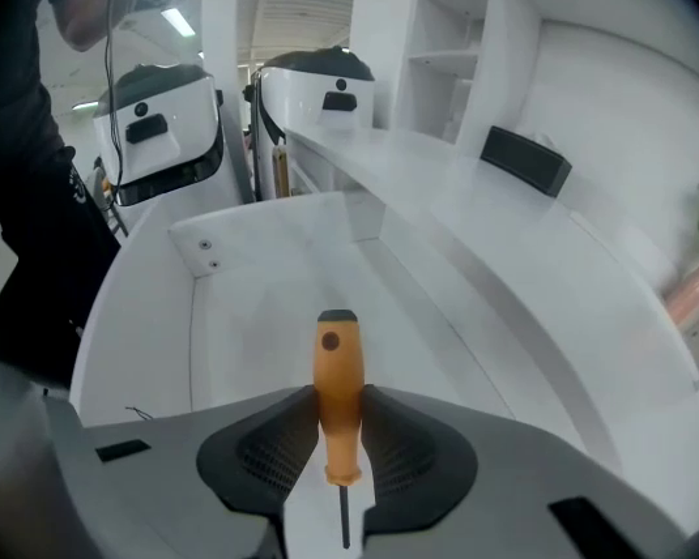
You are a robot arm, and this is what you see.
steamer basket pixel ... No steamer basket visible.
camera-to-screwdriver distance ... 3.9 in.
open white drawer pixel ... x=258, y=280
estimated 3D distance, point x=418, y=111 to point x=252, y=227 ... 26.8 in.
the white counter at x=454, y=174 observed depth ... 9.2 in.
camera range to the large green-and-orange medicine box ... Large green-and-orange medicine box not visible.
